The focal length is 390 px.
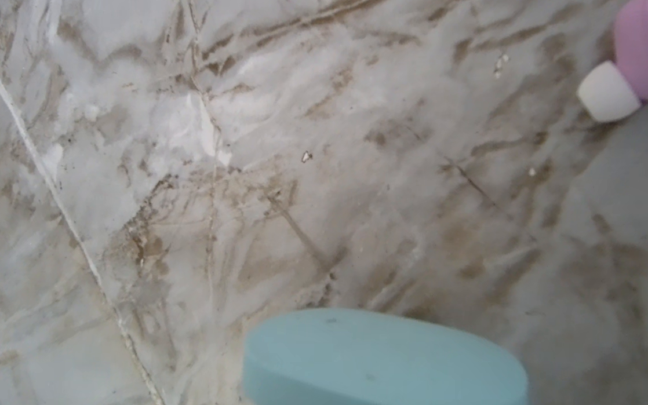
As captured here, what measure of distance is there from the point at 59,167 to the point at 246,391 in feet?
0.592

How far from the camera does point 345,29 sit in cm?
12.4

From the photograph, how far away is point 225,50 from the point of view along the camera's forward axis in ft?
0.490

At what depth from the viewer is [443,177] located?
0.357 ft

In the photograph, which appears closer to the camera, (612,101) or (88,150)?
(612,101)

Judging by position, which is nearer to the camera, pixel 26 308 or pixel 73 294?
pixel 73 294

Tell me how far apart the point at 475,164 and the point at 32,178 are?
0.229 meters

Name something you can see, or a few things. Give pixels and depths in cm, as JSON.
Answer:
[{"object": "marble tabletop", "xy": [156, 114], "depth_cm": 16.9}]

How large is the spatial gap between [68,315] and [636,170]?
9.32 inches

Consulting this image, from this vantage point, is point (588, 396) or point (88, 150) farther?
point (88, 150)

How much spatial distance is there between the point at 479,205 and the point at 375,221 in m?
0.031

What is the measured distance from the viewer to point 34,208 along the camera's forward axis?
217 mm

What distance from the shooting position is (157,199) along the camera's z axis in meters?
0.169

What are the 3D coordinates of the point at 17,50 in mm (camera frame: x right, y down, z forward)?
(-173, -81, 227)

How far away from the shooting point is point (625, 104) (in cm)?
8.1

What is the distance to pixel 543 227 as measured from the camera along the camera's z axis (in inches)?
3.80

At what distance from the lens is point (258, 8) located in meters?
0.141

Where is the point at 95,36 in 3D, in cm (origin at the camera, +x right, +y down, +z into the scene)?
(-10.9, -7.5, 19.0)
